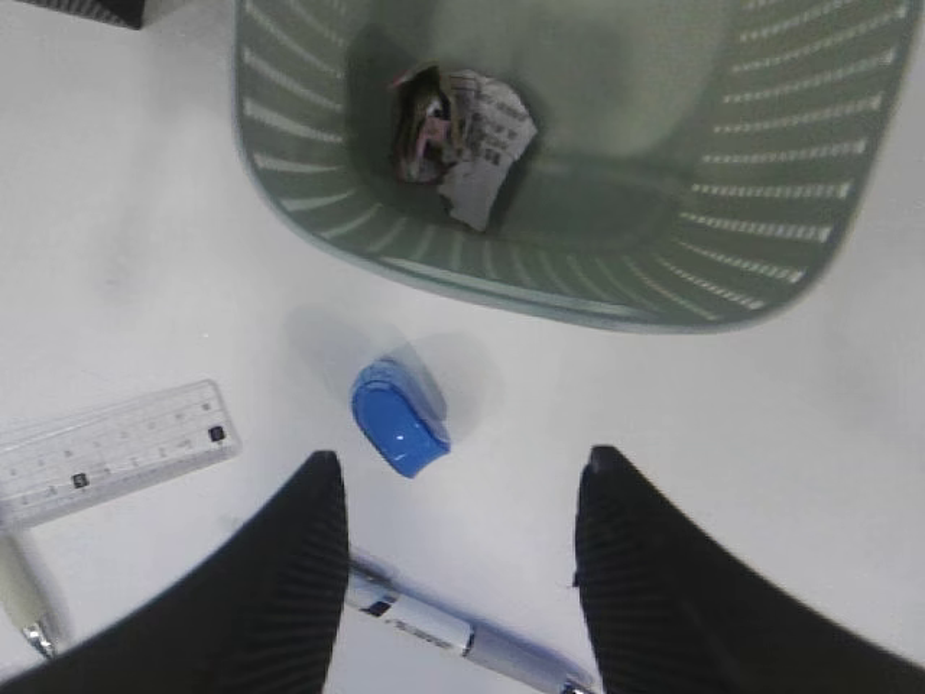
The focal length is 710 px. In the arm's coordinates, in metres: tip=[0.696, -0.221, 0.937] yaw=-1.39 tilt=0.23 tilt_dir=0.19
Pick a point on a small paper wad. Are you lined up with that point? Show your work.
Small paper wad: pixel (499, 130)
Going straight down, the gripper lands at: (451, 312)
Gap right in the picture ≈ 0.017 m
Gap up in the picture ≈ 0.064 m
Picture right, in the arm's axes = (cos(yaw), sin(yaw)) = (cos(-1.39), sin(-1.39)) = (0.180, -0.984)
Picture up, in the arm's axes = (-sin(yaw), cos(yaw)) = (0.984, 0.180)
Move = gap right * picture right + gap up * picture up = 0.017 * (0.180, -0.984) + 0.064 * (0.984, 0.180) = (0.066, -0.005) m
Target = tip + move = (0.696, -0.221) + (0.066, -0.005) = (0.762, -0.226) m
Length of the move = sqrt(0.066^2 + (-0.005)^2) = 0.066 m
Lined up (within 0.02 m)? 0.066 >= 0.02, so no
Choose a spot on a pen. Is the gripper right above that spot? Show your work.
Pen: pixel (373, 596)
Going straight down, the gripper lands at: (451, 312)
Gap right in the picture ≈ -0.029 m
Gap up in the picture ≈ -0.103 m
Picture right, in the arm's axes = (cos(yaw), sin(yaw)) = (cos(-1.39), sin(-1.39)) = (0.180, -0.984)
Picture up, in the arm's axes = (-sin(yaw), cos(yaw)) = (0.984, 0.180)
Move = gap right * picture right + gap up * picture up = -0.029 * (0.180, -0.984) + (-0.103) * (0.984, 0.180) = (-0.107, 0.010) m
Target = tip + move = (0.696, -0.221) + (-0.107, 0.010) = (0.589, -0.211) m
Length of the move = sqrt((-0.107)^2 + 0.010^2) = 0.107 m
Lined up (within 0.02 m)? 0.107 >= 0.02, so no
